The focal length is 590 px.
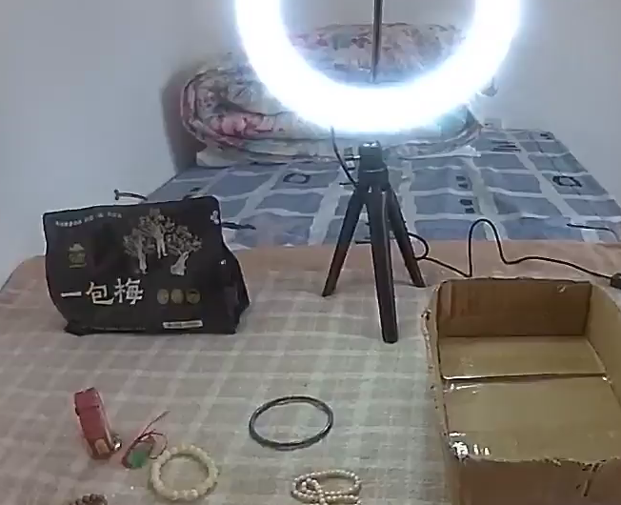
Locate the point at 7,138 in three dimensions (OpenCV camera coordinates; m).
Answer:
(-0.492, -0.197, 0.844)

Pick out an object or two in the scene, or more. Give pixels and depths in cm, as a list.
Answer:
- empty cardboard box [554,395]: 46.1 cm

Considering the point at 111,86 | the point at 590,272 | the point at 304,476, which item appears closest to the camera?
the point at 304,476

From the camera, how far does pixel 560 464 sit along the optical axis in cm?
30.9

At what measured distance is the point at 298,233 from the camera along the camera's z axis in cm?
94.9

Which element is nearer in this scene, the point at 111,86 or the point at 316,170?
the point at 111,86

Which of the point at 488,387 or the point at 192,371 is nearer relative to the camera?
the point at 488,387

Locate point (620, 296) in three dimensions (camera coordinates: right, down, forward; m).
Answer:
(0.368, 0.045, 0.630)

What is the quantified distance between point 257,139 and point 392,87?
0.899m

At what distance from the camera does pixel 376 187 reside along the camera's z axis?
0.610 m

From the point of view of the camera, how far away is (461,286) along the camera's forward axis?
0.556m

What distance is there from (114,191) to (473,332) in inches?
34.73

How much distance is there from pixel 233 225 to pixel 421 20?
3.492 ft

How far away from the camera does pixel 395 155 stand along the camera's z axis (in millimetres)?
1402

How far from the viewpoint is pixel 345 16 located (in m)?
1.732

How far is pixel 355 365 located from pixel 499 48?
34.0 cm

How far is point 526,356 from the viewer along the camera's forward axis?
0.520 meters

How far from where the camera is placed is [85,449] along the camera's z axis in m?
0.471
